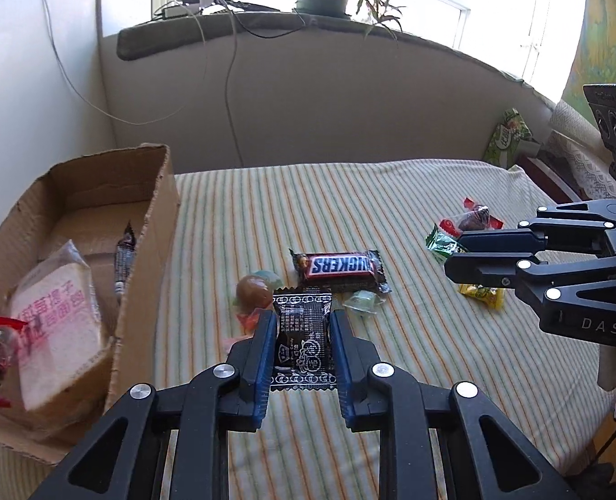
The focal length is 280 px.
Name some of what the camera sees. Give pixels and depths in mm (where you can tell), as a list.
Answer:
- striped cloth [422, 344]: 184 mm
- cardboard box [145, 235]: 147 mm
- black sachet [302, 344]: 113 mm
- bread packet [60, 326]

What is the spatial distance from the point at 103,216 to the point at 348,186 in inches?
10.65

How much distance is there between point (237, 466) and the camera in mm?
116

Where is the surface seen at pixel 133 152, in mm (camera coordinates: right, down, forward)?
(-166, -92, 214)

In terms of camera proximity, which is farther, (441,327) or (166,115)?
(166,115)

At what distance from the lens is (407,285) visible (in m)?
0.221

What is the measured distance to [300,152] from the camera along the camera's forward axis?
669 millimetres

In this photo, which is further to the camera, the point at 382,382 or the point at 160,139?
the point at 160,139

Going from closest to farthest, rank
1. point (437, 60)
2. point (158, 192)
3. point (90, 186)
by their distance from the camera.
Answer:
point (158, 192), point (90, 186), point (437, 60)

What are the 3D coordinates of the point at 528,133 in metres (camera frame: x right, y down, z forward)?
(0.752, -0.393, 0.662)

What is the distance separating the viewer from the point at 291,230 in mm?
248

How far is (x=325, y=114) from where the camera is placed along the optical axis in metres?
0.612

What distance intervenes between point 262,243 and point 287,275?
1.53 inches

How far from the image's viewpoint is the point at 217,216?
250mm

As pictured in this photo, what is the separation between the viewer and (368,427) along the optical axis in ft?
0.221

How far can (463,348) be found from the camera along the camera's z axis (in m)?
0.181

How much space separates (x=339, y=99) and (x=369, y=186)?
1.312 feet

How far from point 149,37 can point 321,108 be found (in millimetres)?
433
